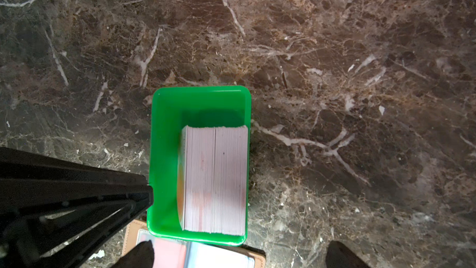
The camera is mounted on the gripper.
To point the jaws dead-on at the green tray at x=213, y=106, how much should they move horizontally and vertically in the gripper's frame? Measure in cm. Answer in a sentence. The gripper should go 2.8 centimeters left and 4.3 centimeters up.
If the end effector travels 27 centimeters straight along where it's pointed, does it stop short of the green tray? No.
